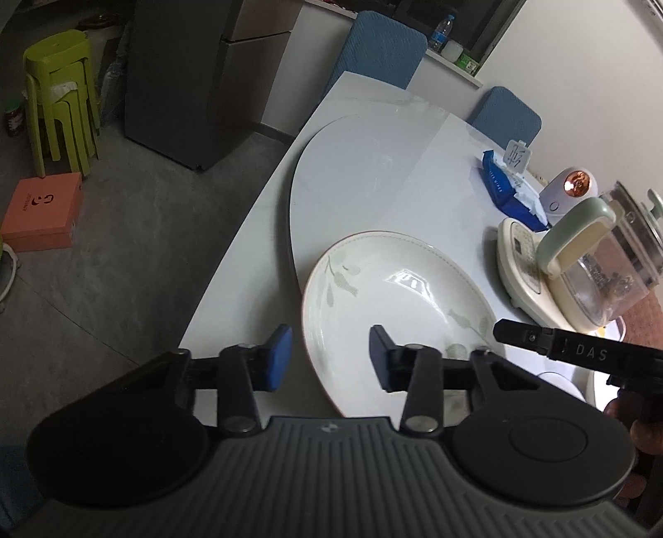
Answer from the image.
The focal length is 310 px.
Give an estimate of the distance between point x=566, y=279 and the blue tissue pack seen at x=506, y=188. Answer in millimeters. Somewhere around 240 millimetres.
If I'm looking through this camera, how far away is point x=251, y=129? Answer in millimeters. Roughly 1598 millimetres.
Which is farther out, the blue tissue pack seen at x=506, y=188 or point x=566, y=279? The blue tissue pack seen at x=506, y=188 is deeper.
